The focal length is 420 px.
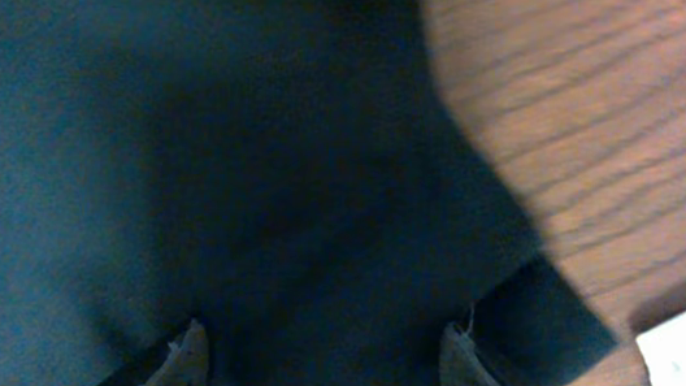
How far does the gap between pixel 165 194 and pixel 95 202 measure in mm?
17

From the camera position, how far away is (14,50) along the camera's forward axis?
0.304 feet

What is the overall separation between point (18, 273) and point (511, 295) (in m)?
0.121

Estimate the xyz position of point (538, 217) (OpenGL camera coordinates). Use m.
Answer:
(0.049, -0.006, -0.107)

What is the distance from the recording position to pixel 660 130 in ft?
0.354

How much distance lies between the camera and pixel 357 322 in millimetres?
105

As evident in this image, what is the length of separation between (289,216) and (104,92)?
0.052m

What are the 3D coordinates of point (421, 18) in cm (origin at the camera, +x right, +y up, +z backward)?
(1.9, 4.1, -10.1)

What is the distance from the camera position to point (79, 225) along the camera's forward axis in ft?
0.318

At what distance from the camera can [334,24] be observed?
99mm

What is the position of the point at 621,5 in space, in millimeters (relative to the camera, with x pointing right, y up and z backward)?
(67, 45, -105)

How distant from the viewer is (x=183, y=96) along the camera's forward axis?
0.097 m

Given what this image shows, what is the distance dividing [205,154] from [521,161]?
7.7 centimetres

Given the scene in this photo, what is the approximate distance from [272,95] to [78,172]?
0.049 metres

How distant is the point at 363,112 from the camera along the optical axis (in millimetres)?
101

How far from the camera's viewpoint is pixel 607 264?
10.9 cm

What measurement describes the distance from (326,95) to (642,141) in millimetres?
79

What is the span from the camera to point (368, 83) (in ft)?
0.331
